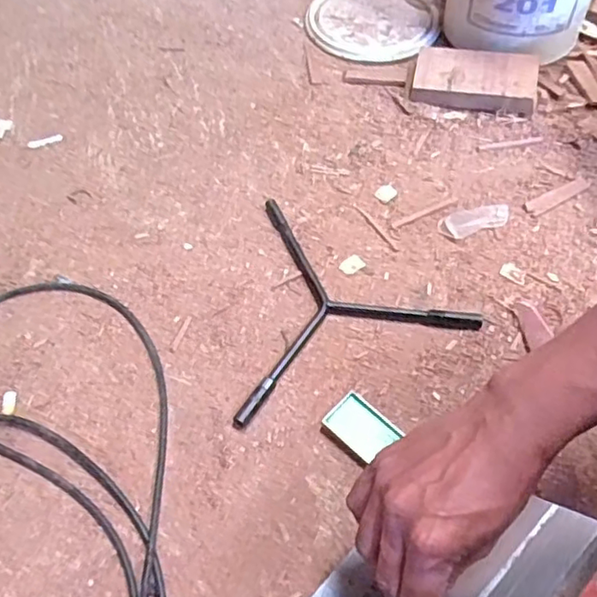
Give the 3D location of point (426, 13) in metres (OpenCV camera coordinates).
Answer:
(0.180, -0.400, 0.864)

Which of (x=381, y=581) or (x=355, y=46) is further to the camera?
(x=355, y=46)

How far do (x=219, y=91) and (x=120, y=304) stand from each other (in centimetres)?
33.3

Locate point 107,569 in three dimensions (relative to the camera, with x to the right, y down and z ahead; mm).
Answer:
(-146, 207, 471)

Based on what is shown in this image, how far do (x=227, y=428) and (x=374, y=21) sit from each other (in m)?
0.609

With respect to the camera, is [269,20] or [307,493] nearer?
[307,493]

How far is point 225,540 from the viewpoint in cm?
48.2

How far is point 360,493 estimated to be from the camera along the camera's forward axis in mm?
382

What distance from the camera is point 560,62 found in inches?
31.28

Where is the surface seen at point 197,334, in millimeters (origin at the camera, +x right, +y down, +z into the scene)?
(-96, 34, 583)

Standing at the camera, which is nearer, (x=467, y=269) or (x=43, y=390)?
(x=43, y=390)

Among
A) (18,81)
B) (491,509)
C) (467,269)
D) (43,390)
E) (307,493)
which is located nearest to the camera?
(491,509)

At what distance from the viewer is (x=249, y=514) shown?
19.39 inches

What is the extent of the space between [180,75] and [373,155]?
0.941 feet

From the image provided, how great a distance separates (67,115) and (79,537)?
20.31 inches

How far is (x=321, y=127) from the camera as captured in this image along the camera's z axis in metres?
0.745

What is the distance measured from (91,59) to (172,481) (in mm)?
600

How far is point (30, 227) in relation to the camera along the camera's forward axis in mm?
661

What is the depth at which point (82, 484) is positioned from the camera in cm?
50.4

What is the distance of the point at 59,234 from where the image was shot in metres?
0.655

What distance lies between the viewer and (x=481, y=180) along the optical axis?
0.691 metres

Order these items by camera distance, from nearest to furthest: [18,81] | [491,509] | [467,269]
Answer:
1. [491,509]
2. [467,269]
3. [18,81]

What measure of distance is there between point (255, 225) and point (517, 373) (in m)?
0.372
